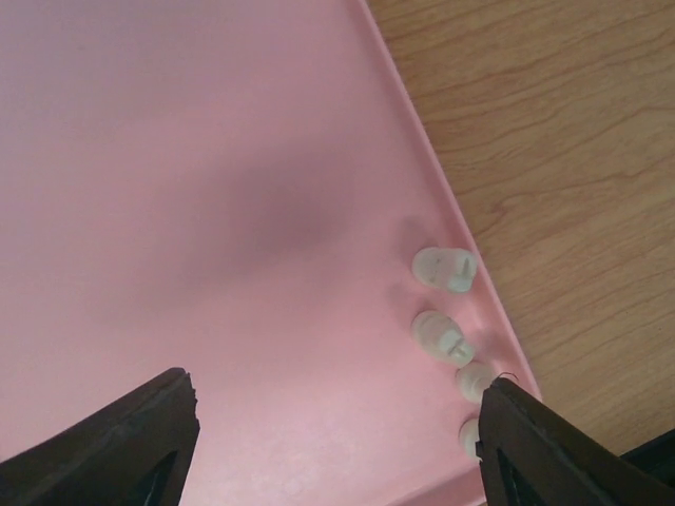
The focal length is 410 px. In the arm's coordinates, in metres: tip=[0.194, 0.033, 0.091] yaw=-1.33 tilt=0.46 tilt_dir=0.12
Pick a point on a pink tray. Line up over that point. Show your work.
Pink tray: at (224, 189)
Spot straight below the gripper: (332, 334)
Offset right in the picture ≈ -0.045 m
Offset up in the picture ≈ 0.060 m
Picture right, in the arm's axes = (cos(yaw), sin(yaw)) = (cos(-1.33), sin(-1.33)) = (0.238, -0.971)
Picture up, in the arm's axes = (-sin(yaw), cos(yaw)) = (0.971, 0.238)
Move = offset right × picture right + offset up × picture up = -0.045 × (0.238, -0.971) + 0.060 × (0.971, 0.238) = (0.048, 0.058) m
Goal = tip + move = (0.194, 0.033) + (0.048, 0.058) = (0.242, 0.091) m
Length of the move = √(0.048² + 0.058²) = 0.075 m
Already lined up (within 0.02 m)? 0.075 ≥ 0.02, so no
